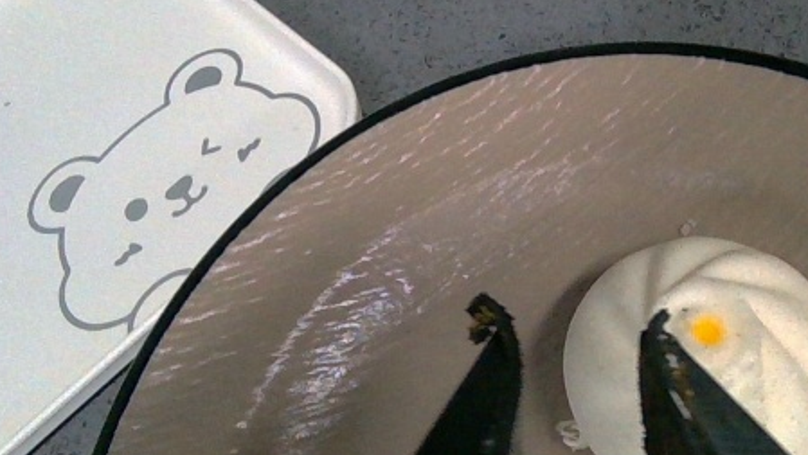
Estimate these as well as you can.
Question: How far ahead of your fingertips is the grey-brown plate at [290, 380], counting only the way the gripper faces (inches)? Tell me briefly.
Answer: Roughly 2.2 inches ahead of the tips.

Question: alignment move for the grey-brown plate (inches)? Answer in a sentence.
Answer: Shift it 2.4 inches to the left and 2.3 inches down.

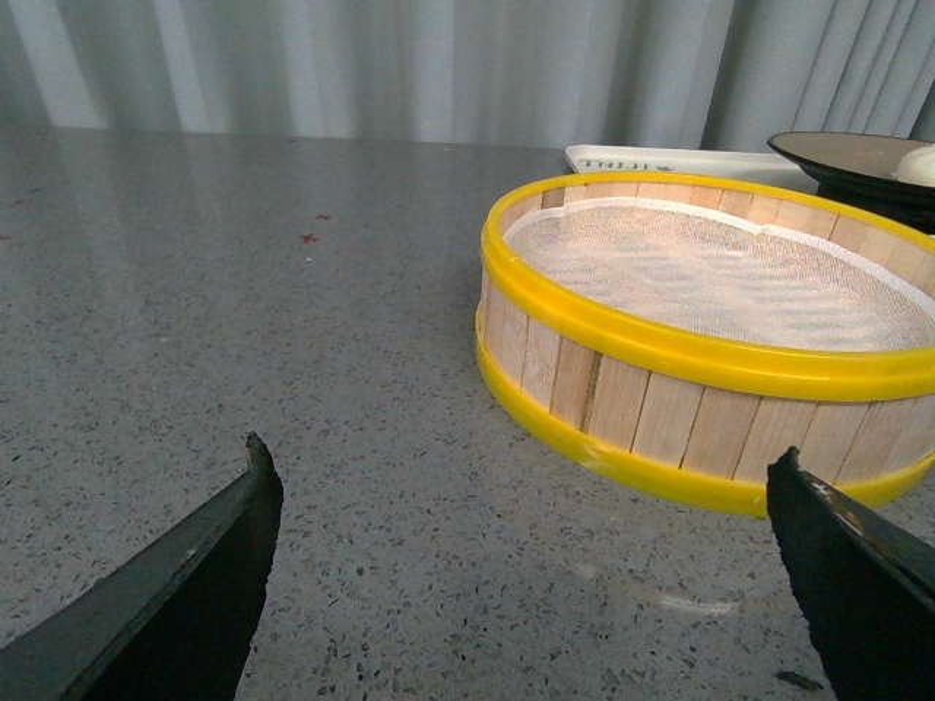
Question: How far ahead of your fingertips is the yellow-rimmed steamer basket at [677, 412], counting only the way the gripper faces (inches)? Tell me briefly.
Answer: Roughly 3.3 inches ahead of the tips.

